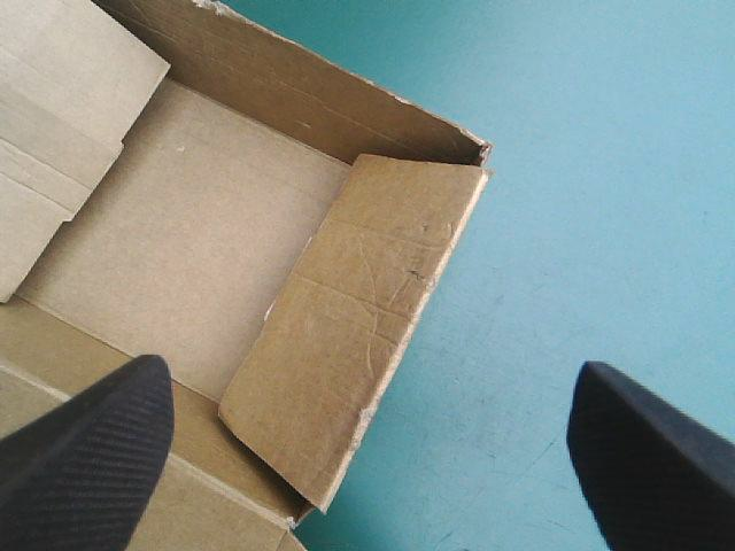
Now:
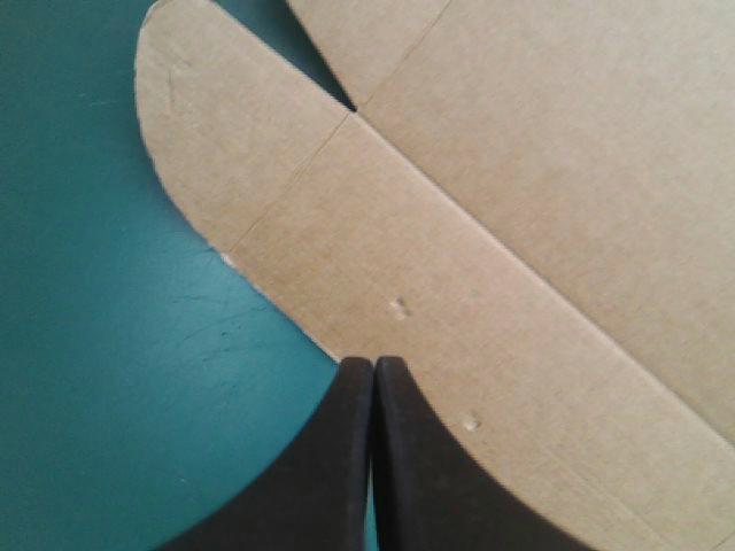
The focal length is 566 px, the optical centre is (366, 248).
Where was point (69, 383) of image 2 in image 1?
out of view
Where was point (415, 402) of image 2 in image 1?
on the gripper
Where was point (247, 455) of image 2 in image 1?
out of view
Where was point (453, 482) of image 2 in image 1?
on the gripper
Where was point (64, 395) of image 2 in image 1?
out of view
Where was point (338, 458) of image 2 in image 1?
on the gripper
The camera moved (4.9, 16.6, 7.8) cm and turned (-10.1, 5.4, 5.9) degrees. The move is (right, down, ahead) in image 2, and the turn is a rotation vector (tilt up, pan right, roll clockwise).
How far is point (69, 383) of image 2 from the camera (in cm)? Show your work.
Same point in image 1: out of view, so can't triangulate
Estimated depth ≈ 28.1 cm
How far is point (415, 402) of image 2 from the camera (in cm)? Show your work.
Same point in image 1: it moves with the camera, so can't triangulate
Estimated depth ≈ 9.8 cm
